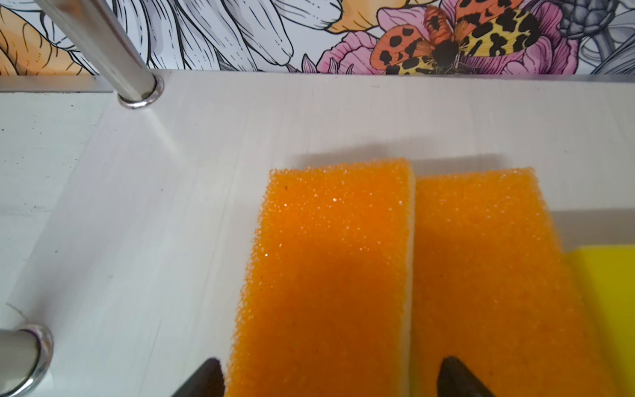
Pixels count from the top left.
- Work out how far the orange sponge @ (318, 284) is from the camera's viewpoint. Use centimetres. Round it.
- 11 cm, roughly.
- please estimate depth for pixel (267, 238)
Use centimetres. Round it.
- Around 13 cm.
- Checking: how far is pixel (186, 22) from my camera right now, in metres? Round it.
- Roughly 0.28 m.
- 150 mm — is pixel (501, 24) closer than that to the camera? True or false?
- False.
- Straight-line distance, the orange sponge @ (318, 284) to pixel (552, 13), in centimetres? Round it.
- That's roughly 31 cm.
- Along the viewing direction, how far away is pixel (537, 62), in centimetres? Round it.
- About 29 cm.
